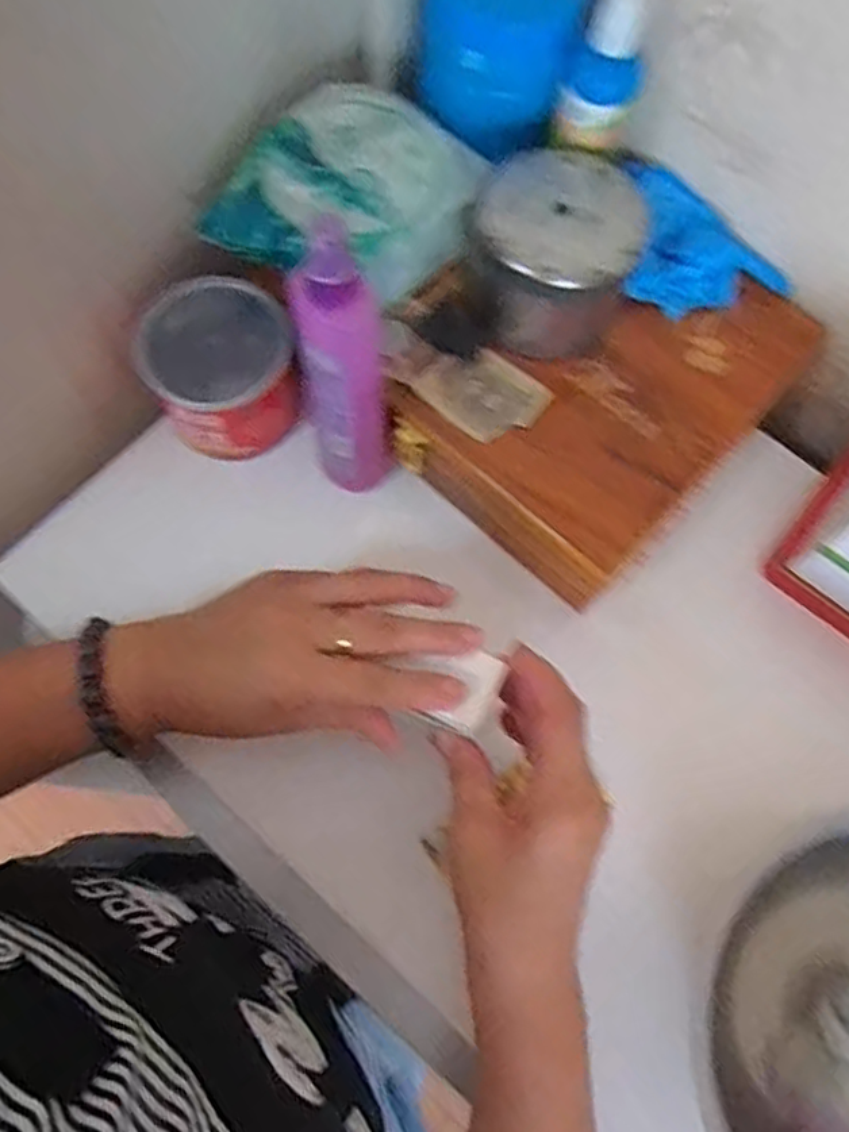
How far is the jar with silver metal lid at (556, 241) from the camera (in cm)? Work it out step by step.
Opposite edges: (548, 147), (548, 360)
Actual size ≈ 11.7 cm
Size in the image = 360 − 147 = 213 px
Focal length ≈ 760 px
Depth = focal length × actual size ÷ size in the image = 760 × 11.7 ÷ 213 = 41.7 cm
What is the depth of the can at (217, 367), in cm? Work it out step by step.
Opposite edges: (217, 275), (217, 459)
Actual size ≈ 11.0 cm
Size in the image = 459 − 275 = 184 px
Depth = focal length × actual size ÷ size in the image = 760 × 11.0 ÷ 184 = 45.4 cm
